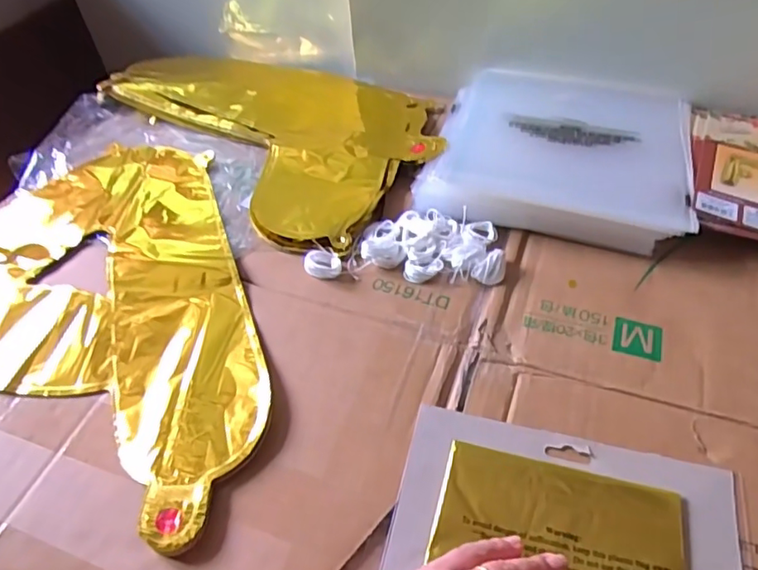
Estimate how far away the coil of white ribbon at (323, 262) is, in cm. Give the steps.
Endpoints: (303, 265), (342, 265)
Real size ≈ 3.2 cm
Apparent size = 342 − 303 = 39 px
Focal length ≈ 580 px
Distance = focal length × real size ÷ apparent size = 580 × 3.2 ÷ 39 = 47.6 cm
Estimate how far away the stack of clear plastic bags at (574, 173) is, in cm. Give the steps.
Endpoints: (418, 175), (700, 226)
Real size ≈ 27.2 cm
Apparent size = √((700 − 418)² + (226 − 175)²) = 287 px
Distance = focal length × real size ÷ apparent size = 580 × 27.2 ÷ 287 = 55.0 cm
